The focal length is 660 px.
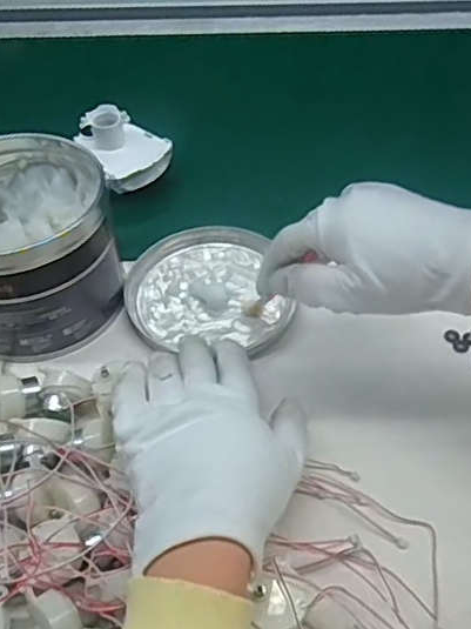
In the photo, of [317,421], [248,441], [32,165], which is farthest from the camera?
[32,165]

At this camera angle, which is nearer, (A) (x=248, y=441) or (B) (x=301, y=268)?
(A) (x=248, y=441)

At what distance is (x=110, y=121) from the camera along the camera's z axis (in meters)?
0.583

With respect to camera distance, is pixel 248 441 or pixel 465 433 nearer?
pixel 248 441

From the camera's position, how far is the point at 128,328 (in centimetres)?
48.1

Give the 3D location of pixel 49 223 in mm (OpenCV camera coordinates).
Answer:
(-140, -68, 499)

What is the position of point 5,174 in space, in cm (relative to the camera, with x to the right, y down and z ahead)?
(-17.5, -10.6, 50.3)

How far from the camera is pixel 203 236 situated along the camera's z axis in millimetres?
537

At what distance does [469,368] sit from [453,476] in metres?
0.086

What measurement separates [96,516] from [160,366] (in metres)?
0.100

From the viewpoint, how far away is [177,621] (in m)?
0.274

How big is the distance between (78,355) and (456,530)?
27.0 cm

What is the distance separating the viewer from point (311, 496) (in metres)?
0.394

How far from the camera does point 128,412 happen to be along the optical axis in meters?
0.373

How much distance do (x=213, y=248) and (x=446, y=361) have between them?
202 millimetres

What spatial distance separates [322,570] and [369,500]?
5.0 cm

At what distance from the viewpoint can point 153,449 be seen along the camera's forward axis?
34.5 centimetres

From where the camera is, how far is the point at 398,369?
456mm

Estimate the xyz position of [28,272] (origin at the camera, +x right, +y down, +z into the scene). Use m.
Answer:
(-0.135, -0.028, 0.433)

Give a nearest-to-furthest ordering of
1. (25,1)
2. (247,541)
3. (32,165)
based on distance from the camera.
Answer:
1. (247,541)
2. (32,165)
3. (25,1)

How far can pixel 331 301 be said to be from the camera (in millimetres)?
370

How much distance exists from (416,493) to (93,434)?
19.6 cm

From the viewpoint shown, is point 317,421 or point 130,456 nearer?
point 130,456
